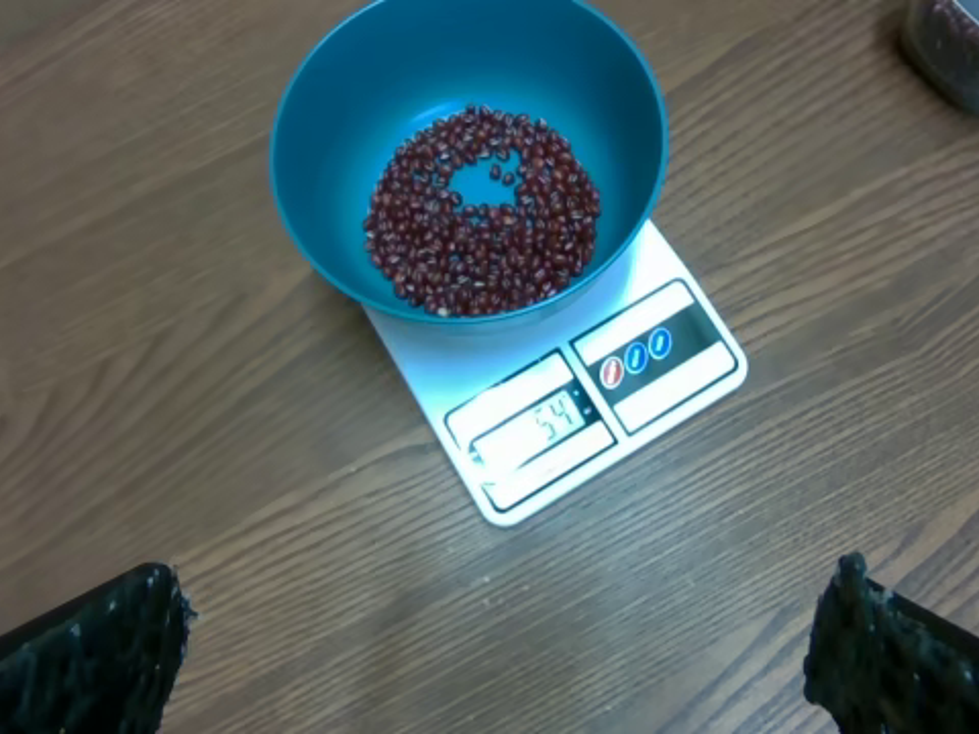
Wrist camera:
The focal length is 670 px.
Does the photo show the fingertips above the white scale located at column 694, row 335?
No
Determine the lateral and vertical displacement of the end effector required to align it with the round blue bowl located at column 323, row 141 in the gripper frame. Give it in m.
Left: 0.086 meters and up: 0.032 meters
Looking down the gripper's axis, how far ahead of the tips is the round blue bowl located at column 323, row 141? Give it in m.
Around 0.252 meters
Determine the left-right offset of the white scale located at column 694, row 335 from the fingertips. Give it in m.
Right: 0.094 meters
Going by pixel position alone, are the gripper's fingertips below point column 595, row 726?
No
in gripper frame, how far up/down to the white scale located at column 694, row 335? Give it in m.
Down: 0.059 meters
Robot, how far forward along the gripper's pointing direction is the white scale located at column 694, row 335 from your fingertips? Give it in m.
Around 0.235 meters
